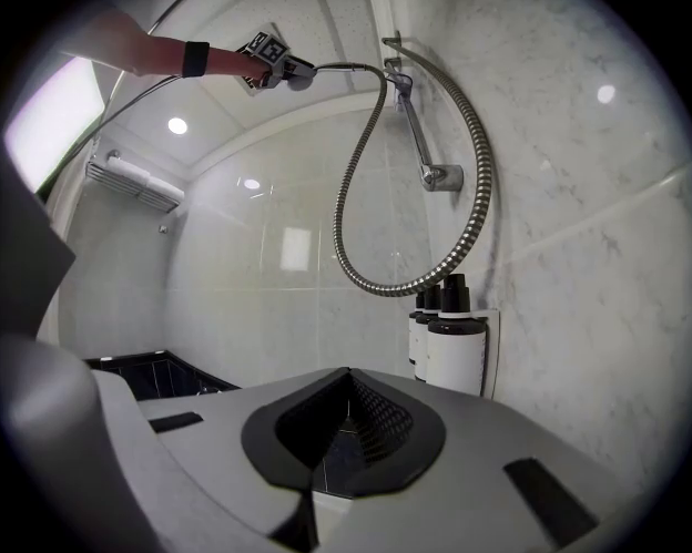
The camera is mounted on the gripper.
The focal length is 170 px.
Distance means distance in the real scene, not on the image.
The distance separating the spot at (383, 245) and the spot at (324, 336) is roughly 12.7 in.
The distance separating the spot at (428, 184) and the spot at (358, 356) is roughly 17.6 in.
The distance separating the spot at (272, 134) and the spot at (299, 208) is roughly 22.8 in.
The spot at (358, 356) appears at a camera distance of 17.8 in.
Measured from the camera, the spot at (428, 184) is 9.0 in away.
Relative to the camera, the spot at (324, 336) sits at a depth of 19.1 in.
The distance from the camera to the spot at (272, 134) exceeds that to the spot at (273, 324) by 6.8 in.
